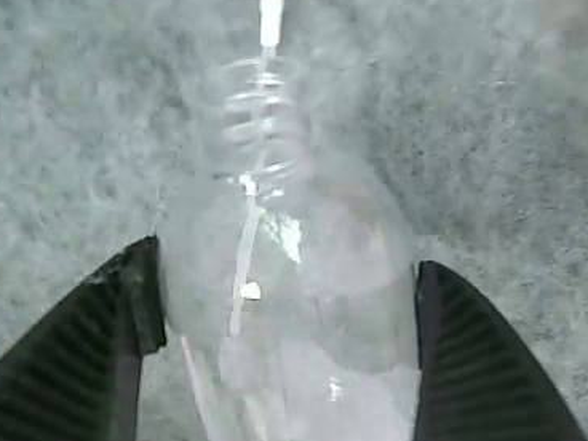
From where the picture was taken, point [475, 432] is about 0.094 m away.
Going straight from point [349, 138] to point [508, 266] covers 0.061 m.
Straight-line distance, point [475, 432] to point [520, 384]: 0.012 m.
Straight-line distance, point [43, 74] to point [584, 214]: 0.149 m.
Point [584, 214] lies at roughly 0.203 m from the camera.
